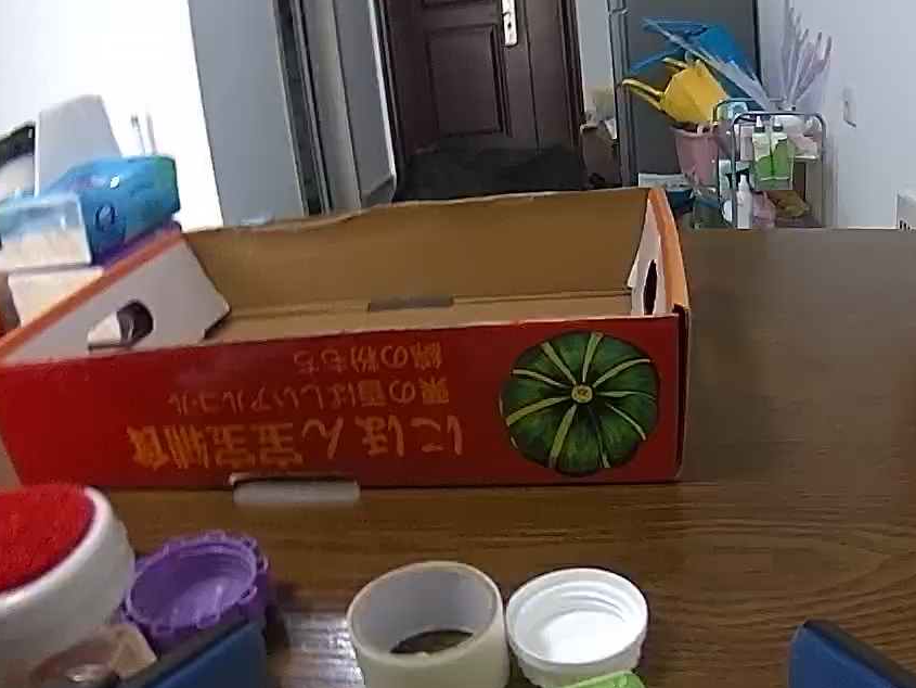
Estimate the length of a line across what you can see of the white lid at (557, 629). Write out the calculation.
Actual size ≈ 4.1 cm
Edge pixels: (508, 642), (647, 607)
Apparent size = √((647 - 508)² + (642 - 607)²) = 143 px
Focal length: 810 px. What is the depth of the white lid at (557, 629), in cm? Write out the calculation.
Distance = focal length · actual size / apparent size = 810 · 4.1 / 143 = 23.2 cm
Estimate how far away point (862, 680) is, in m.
0.106
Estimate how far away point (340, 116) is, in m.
3.855
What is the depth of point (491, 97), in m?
4.507
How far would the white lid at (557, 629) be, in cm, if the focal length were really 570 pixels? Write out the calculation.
Distance = focal length · actual size / apparent size = 570 · 4.1 / 143 = 16.3 cm
